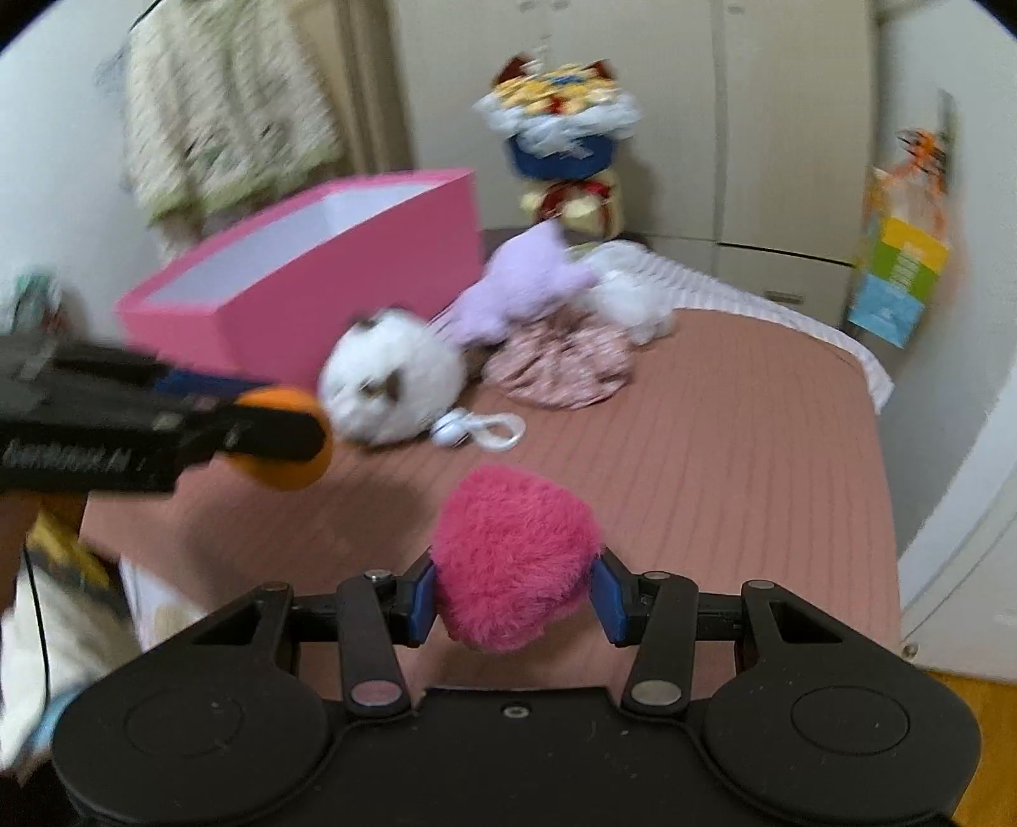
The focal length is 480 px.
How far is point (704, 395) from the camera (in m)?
0.291
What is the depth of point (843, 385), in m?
0.298
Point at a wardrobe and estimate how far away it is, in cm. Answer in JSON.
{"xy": [747, 159], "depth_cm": 76.7}
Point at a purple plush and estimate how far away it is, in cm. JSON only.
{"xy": [531, 277], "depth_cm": 28.2}
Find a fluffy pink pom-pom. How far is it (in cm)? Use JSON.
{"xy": [517, 544], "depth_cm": 12.3}
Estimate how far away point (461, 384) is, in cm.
29.5
